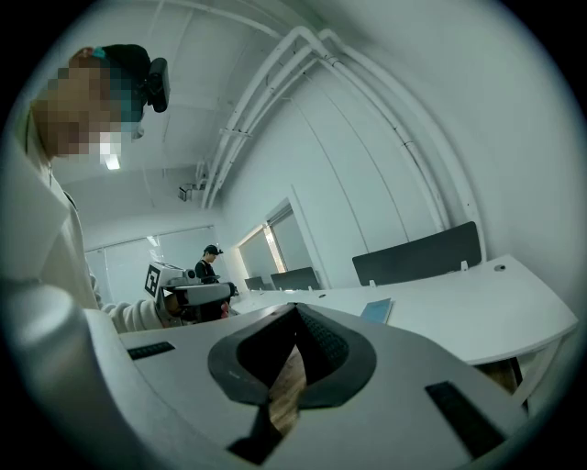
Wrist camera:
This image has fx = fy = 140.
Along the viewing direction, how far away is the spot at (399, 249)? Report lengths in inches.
27.7 in.
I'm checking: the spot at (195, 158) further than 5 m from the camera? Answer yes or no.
No.
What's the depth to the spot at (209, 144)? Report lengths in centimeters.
214.8 cm.
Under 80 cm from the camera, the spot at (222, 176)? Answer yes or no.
No.
